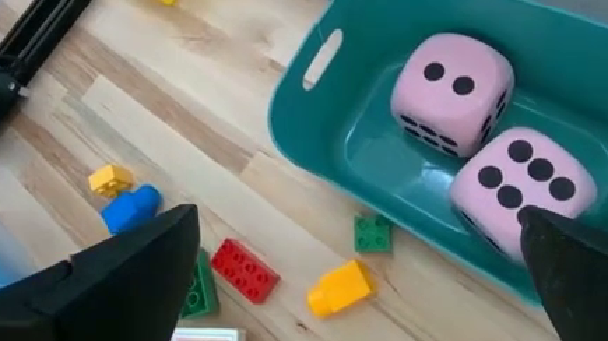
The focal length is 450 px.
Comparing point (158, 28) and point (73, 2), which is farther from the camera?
point (73, 2)

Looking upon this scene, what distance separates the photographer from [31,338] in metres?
0.057

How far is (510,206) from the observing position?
319 millimetres

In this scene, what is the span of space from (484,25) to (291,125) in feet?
0.590

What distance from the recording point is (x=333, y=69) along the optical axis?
40.7cm

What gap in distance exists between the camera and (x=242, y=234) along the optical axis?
0.476 metres

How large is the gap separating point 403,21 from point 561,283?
1.176 ft

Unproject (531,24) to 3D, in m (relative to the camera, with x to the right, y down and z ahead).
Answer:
(0.173, -0.111, 0.331)

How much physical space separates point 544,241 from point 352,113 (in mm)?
370

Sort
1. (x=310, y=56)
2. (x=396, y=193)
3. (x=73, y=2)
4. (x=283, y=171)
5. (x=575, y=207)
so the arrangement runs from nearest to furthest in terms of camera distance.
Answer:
(x=575, y=207) → (x=310, y=56) → (x=396, y=193) → (x=283, y=171) → (x=73, y=2)

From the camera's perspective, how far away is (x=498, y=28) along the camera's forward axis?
0.356 meters

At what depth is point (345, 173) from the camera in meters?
0.449

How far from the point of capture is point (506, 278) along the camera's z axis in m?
0.340

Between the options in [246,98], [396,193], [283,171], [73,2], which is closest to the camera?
[396,193]

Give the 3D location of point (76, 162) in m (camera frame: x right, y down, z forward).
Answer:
(-0.286, -0.010, 0.579)

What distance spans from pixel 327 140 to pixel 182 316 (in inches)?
8.72

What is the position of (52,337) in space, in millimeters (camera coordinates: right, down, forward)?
(-32, 21, 60)

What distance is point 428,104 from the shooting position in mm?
362

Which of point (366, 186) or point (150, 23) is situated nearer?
point (366, 186)

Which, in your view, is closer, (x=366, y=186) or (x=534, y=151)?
(x=534, y=151)

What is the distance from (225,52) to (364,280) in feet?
1.045

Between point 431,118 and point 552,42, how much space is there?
107 millimetres

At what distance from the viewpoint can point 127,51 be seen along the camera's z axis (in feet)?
1.976
